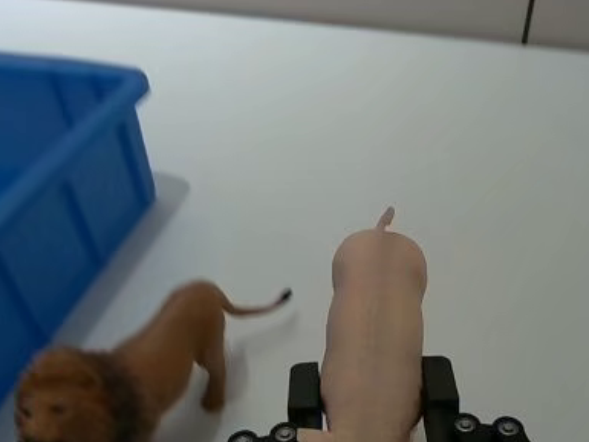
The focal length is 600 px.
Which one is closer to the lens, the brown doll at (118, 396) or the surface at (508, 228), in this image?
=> brown doll at (118, 396)
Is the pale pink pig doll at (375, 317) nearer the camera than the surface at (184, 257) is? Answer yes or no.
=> Yes
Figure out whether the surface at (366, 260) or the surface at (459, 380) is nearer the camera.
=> surface at (366, 260)
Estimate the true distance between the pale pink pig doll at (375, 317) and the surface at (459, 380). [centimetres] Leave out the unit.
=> 9.4
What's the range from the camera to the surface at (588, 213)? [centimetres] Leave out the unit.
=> 30.6
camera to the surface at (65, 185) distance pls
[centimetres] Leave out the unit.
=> 25.8
